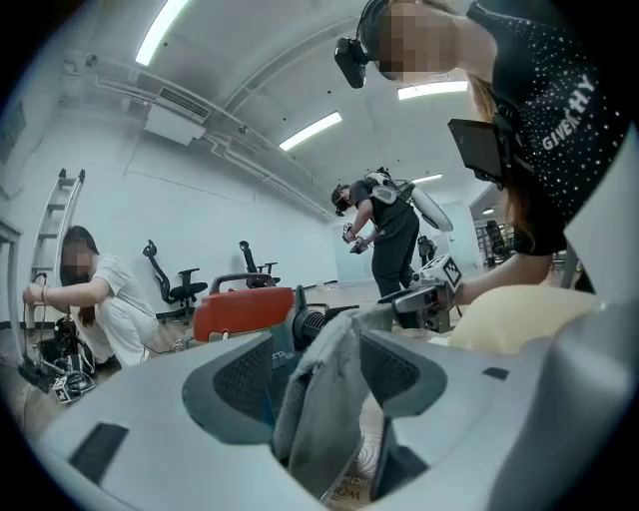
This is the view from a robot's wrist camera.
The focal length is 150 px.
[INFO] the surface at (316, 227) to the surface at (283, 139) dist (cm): 347
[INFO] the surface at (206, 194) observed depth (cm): 242
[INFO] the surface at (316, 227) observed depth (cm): 609
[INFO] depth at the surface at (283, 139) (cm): 322
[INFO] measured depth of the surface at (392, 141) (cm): 351
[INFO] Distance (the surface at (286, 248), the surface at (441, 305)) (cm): 424
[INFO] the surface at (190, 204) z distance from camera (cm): 214
